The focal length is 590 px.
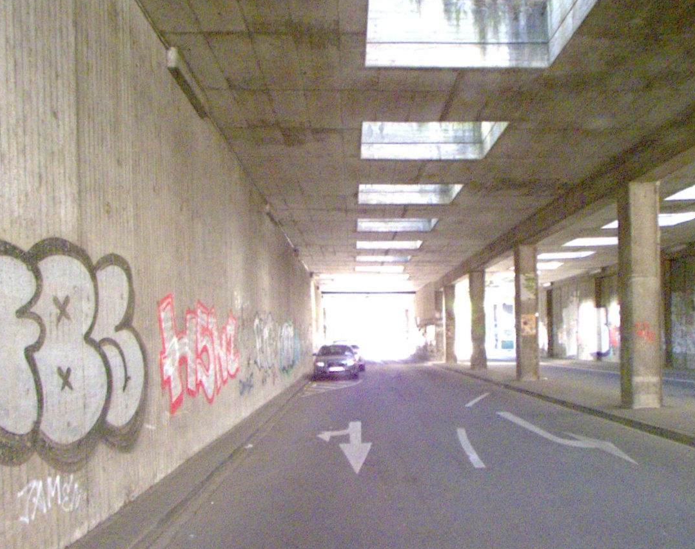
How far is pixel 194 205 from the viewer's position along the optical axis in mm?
8137

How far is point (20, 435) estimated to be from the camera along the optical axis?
369 cm

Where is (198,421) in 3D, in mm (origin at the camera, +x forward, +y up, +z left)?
(7813, -2011, 2024)

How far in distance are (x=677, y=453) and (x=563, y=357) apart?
3047cm

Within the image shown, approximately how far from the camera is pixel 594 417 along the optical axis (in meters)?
10.4

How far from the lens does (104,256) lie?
5.15 m

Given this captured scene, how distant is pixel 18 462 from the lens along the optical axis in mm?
3631

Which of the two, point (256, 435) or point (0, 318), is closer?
point (0, 318)

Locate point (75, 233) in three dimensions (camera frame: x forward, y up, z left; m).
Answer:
(4.65, 0.29, 2.11)

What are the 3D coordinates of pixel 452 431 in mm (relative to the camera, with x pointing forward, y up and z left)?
(10005, -2769, -1840)

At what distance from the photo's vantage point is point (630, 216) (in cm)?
1057

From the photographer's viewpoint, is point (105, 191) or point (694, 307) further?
point (694, 307)

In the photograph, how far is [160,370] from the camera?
253 inches

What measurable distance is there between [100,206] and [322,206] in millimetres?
9868

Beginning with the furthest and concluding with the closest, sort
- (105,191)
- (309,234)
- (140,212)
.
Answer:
(309,234) → (140,212) → (105,191)

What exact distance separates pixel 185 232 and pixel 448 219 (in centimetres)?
1009

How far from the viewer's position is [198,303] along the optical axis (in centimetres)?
812

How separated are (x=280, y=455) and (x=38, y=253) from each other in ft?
17.4

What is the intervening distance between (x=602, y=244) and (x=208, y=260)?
1808 cm

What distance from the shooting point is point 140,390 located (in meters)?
5.80

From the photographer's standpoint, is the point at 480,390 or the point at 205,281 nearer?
the point at 205,281

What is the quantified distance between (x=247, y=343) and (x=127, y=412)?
20.7 feet

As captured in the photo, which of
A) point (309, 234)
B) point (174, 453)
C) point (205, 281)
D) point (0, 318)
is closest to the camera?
point (0, 318)
